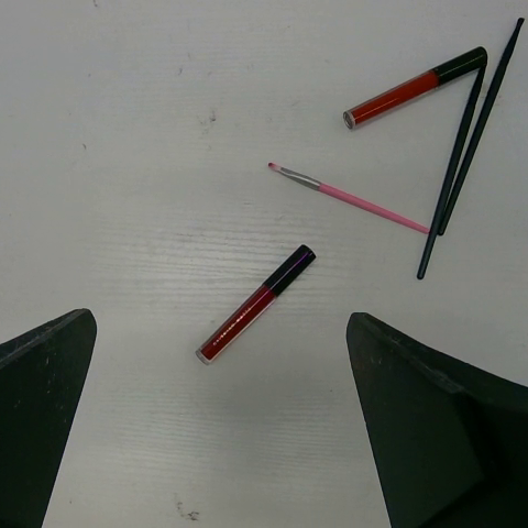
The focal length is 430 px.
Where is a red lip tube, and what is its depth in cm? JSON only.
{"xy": [300, 259], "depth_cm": 28.6}
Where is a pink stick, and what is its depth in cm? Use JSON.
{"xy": [327, 189], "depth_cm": 29.6}
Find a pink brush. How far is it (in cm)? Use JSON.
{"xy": [300, 178], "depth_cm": 29.8}
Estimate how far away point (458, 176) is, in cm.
29.3
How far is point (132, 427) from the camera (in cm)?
29.4
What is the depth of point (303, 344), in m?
0.291
